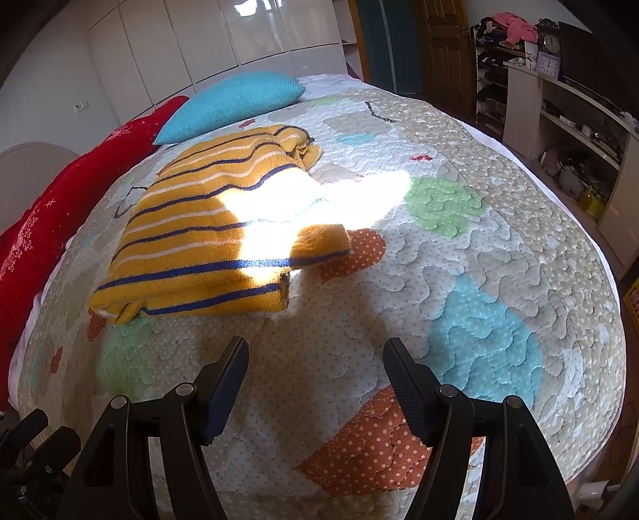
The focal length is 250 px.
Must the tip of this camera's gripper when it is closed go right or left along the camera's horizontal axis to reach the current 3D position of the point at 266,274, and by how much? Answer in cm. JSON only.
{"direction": "left", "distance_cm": 3.1}

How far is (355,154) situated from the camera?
0.270 meters

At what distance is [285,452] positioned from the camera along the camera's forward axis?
0.107 meters

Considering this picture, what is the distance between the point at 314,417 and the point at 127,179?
74.5cm

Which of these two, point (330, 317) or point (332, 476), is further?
point (330, 317)

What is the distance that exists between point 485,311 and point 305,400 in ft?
0.398

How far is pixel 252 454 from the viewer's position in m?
0.108

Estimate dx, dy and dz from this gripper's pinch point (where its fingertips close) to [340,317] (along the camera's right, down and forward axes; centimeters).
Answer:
(1.4, -1.1, 1.7)

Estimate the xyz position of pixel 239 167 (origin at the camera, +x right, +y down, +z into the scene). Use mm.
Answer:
(-71, -100, 206)

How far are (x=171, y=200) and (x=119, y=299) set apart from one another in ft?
0.330

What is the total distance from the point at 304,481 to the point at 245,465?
0.116 ft

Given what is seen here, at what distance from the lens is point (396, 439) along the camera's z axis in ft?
0.328

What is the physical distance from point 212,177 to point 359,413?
0.716 feet

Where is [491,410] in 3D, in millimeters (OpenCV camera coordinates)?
(60, 46, 58)

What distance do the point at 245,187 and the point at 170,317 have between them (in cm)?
12.3

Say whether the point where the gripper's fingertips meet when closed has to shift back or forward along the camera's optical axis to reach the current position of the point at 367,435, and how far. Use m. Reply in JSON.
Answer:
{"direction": "back", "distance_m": 0.025}

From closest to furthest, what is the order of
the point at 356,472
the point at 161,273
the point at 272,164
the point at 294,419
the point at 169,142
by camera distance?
the point at 356,472, the point at 294,419, the point at 161,273, the point at 272,164, the point at 169,142

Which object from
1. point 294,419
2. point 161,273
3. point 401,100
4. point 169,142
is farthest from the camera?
point 169,142

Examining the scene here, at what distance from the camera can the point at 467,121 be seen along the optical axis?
162.8cm

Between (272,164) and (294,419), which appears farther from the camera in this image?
(272,164)

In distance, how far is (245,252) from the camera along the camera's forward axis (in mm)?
148

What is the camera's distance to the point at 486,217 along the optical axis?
0.170m

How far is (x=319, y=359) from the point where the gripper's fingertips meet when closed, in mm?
12

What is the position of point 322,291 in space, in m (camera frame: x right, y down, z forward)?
(0.005, 0.010, 0.159)

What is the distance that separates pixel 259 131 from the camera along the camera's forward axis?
0.231 meters

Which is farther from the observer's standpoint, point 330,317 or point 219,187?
point 219,187

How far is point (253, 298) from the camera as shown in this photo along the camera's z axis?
5.90 inches
